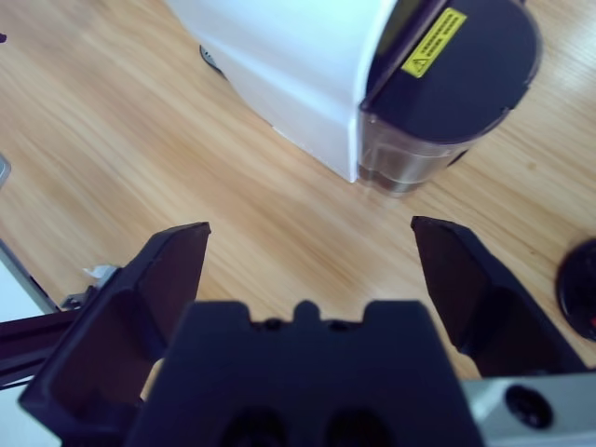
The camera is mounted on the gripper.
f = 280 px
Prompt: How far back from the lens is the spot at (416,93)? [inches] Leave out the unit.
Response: 6.2

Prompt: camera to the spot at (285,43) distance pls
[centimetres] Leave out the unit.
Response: 15.8

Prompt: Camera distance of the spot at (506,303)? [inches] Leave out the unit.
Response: 2.9

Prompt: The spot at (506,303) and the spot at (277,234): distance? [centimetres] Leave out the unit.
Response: 28.1

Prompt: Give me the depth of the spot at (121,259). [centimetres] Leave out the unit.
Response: 37.2

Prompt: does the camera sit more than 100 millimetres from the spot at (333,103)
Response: yep

